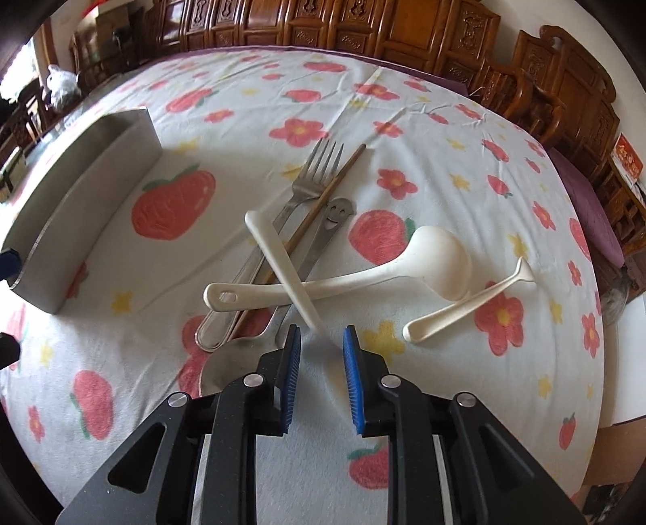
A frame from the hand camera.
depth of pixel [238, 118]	23.1 cm
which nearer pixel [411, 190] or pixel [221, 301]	pixel [221, 301]
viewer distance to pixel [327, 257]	15.7 cm
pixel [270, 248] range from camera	13.6 cm
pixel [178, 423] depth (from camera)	5.5 cm
